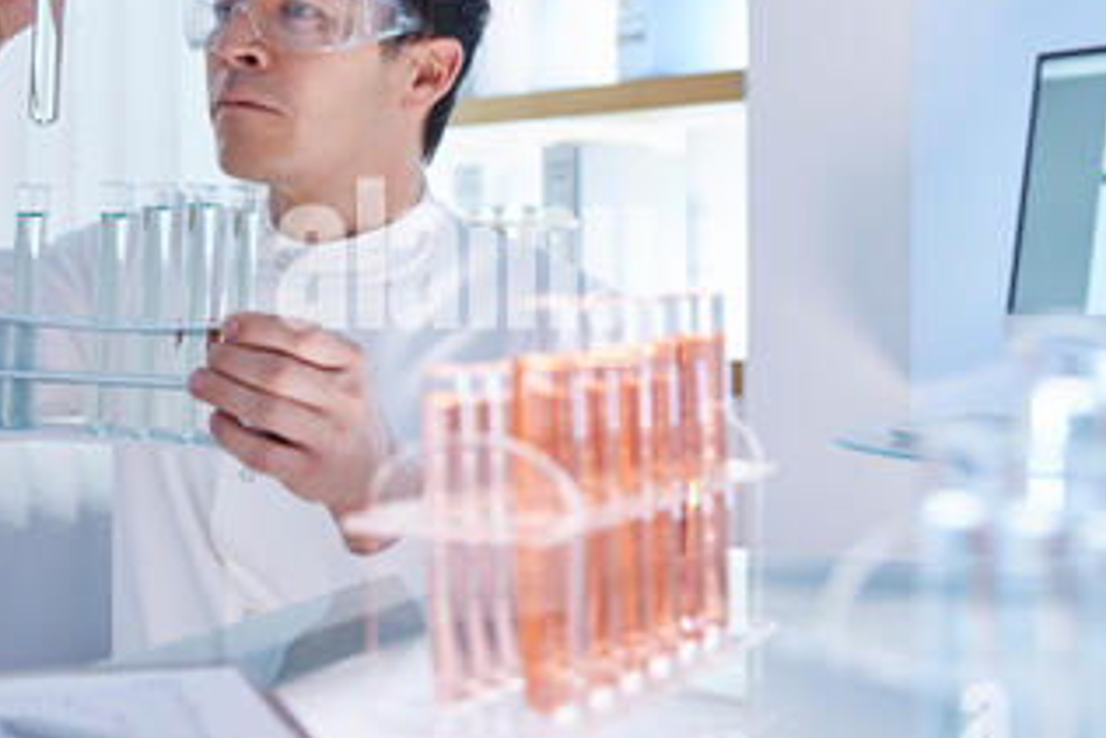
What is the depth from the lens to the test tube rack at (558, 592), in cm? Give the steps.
Opposite edges: (355, 528), (754, 528)
Physical size parallel to the image plane ~ 16.0 cm
Size in the image = 754 - 355 = 399 px
Focal length ~ 1500 px
Depth = focal length * physical size / size in the image = 1500 * 16.0 / 399 = 60.2 cm
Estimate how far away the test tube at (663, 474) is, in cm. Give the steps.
Opposite edges: (663, 294), (661, 651)
Physical size parallel to the image plane ~ 16.1 cm
Size in the image = sqrt((663 - 661)**2 + (651 - 294)**2) = 357 px
Depth = focal length * physical size / size in the image = 1500 * 16.1 / 357 = 67.6 cm
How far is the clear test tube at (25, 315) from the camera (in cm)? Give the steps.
Opposite edges: (34, 184), (16, 426)
Physical size parallel to the image plane ~ 17.3 cm
Size in the image = sqrt((34 - 16)**2 + (426 - 184)**2) = 243 px
Depth = focal length * physical size / size in the image = 1500 * 17.3 / 243 = 106.8 cm
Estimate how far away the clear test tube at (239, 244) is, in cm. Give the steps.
Opposite edges: (248, 187), (237, 313)
Physical size parallel to the image plane ~ 9.1 cm
Size in the image = sqrt((248 - 237)**2 + (313 - 187)**2) = 126 px
Depth = focal length * physical size / size in the image = 1500 * 9.1 / 126 = 108.3 cm
